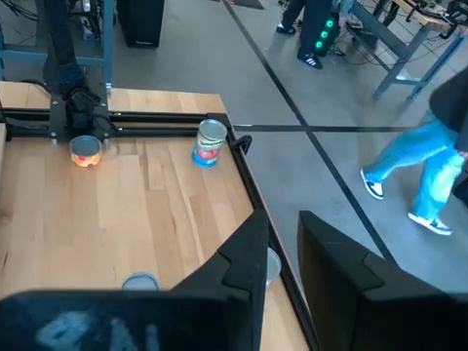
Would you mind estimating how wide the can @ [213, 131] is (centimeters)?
6.2 cm
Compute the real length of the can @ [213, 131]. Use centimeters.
11.5 cm
